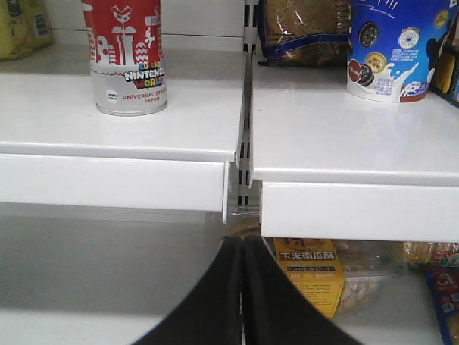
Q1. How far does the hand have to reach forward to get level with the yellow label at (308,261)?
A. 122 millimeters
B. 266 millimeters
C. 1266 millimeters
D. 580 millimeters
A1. B. 266 millimeters

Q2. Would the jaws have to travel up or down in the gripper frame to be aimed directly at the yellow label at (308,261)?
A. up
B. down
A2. B. down

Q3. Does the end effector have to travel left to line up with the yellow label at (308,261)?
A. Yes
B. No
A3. B. No

